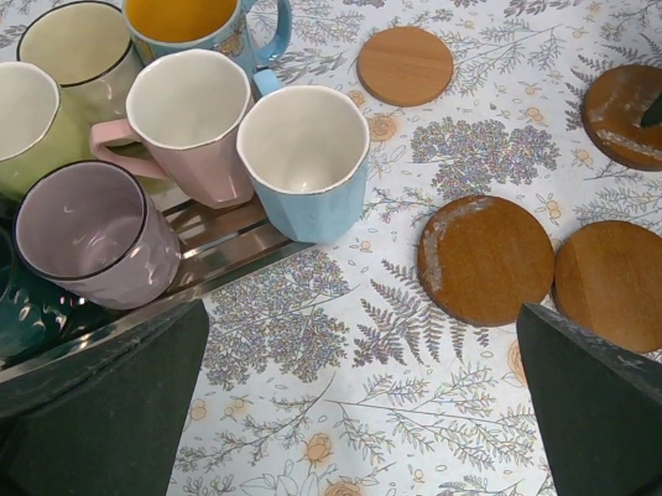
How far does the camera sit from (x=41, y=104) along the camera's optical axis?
0.388 m

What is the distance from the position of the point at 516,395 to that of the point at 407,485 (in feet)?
0.339

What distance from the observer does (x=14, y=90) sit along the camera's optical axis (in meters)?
0.389

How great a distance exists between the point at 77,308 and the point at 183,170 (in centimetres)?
15.0

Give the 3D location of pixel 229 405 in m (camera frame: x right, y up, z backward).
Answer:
(-0.074, -0.116, -0.399)

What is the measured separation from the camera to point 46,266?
1.213 feet

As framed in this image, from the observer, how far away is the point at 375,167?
1.528ft

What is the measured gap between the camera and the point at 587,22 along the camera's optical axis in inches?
20.18

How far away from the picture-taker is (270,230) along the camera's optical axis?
446 mm

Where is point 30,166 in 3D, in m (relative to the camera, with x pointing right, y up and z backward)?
(-0.202, 0.055, -0.371)

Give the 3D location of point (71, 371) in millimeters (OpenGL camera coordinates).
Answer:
(-45, -22, -95)

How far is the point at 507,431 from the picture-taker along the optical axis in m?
0.378

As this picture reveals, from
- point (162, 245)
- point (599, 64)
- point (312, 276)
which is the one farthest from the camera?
point (599, 64)

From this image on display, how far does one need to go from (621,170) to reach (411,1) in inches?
10.46

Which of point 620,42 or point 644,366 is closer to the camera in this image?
point 644,366

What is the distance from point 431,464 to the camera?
0.373 metres

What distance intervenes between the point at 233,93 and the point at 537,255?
263mm

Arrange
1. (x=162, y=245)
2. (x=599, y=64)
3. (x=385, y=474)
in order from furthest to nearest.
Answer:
(x=599, y=64) > (x=162, y=245) > (x=385, y=474)

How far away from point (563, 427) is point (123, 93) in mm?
413

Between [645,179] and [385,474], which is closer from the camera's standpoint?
[385,474]

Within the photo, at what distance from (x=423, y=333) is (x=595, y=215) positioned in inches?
7.14

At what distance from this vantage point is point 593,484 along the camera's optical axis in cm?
9.7

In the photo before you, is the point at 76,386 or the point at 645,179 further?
the point at 645,179
